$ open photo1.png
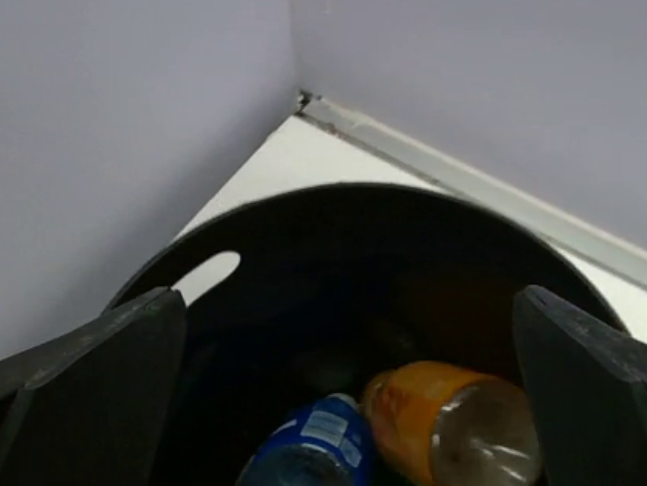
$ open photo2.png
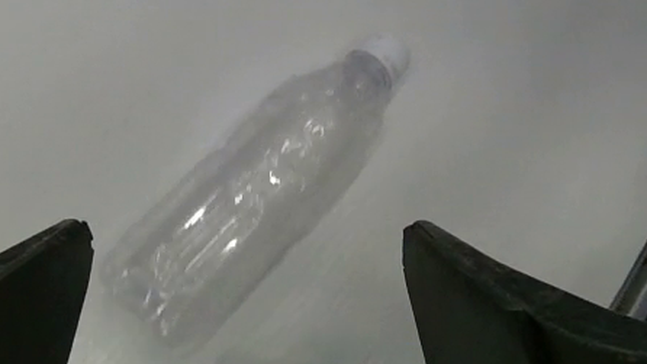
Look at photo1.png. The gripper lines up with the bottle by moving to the right.
